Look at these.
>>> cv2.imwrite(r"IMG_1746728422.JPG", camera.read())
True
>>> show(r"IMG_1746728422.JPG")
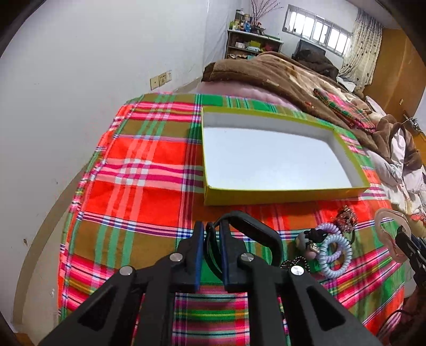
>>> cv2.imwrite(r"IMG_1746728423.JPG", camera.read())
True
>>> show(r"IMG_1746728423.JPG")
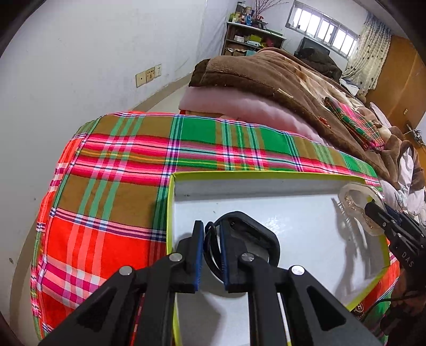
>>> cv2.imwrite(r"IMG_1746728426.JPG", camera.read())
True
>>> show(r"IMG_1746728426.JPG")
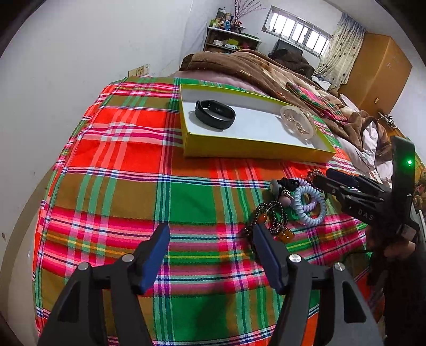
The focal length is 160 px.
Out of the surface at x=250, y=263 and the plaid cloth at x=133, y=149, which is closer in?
The surface at x=250, y=263
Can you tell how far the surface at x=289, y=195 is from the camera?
About 17 cm
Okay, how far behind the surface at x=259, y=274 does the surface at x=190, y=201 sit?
About 3 cm
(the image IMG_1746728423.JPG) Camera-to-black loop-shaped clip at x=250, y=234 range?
About 13 cm
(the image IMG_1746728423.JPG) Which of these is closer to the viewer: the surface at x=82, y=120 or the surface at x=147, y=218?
The surface at x=147, y=218
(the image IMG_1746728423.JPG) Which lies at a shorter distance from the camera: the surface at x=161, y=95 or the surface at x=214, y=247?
The surface at x=214, y=247
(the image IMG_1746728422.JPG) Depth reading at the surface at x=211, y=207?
About 17 cm
